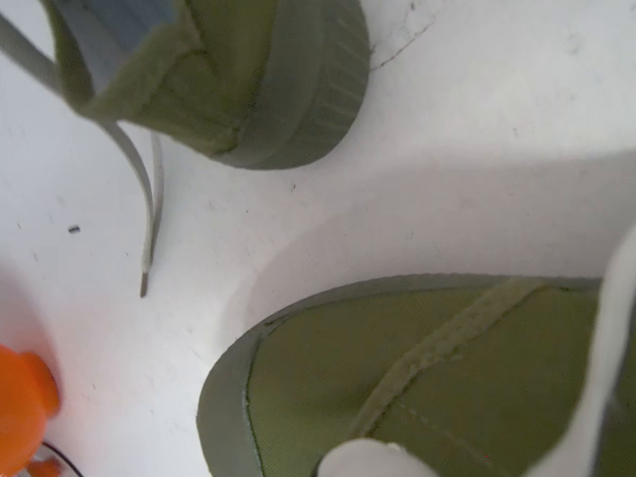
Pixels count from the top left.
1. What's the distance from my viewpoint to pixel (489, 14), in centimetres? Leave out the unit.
10.4
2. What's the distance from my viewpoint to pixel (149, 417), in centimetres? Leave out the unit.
23.5
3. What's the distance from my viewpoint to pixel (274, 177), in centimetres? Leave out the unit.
15.3
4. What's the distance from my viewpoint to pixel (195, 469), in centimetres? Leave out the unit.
22.2
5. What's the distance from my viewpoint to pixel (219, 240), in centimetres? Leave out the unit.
17.5
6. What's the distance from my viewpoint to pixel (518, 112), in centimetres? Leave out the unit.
10.3
